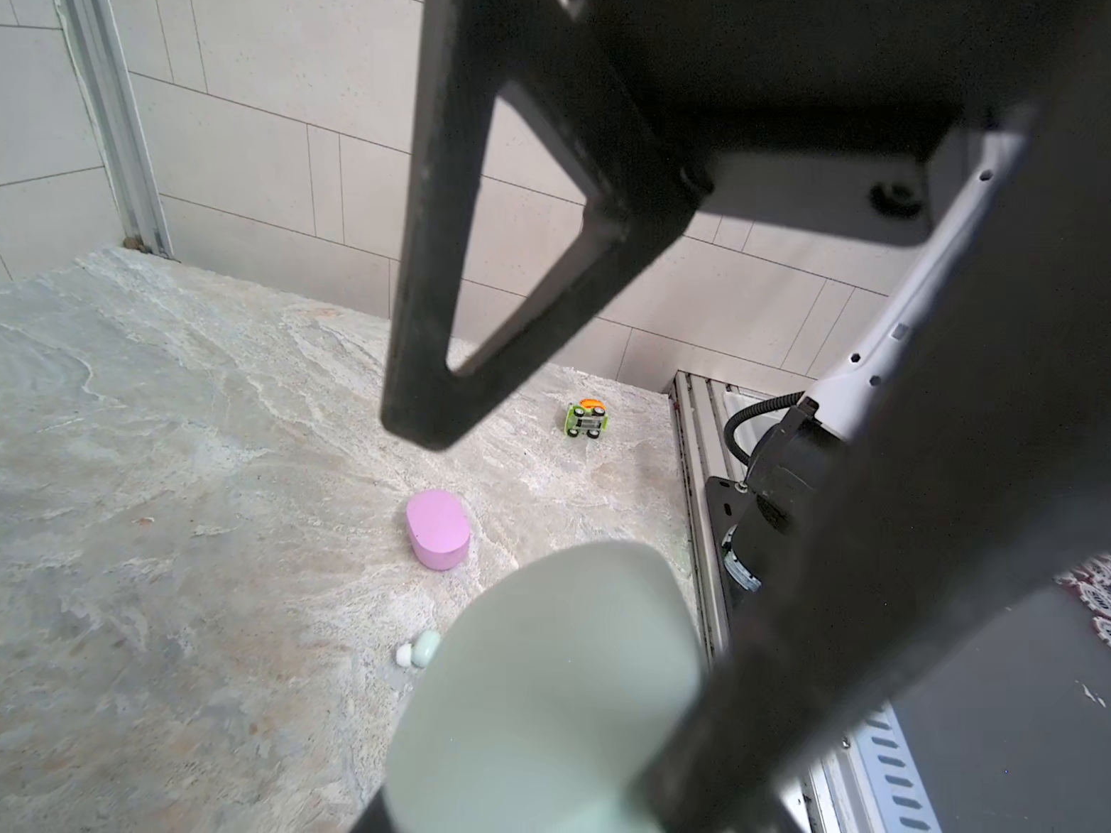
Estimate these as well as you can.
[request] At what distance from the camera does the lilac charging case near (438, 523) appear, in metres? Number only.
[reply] 0.353
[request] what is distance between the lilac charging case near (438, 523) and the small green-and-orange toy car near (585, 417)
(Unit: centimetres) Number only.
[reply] 20.3
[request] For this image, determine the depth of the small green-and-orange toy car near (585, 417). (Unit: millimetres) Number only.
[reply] 504
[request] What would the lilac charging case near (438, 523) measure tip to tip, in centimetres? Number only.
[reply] 5.9
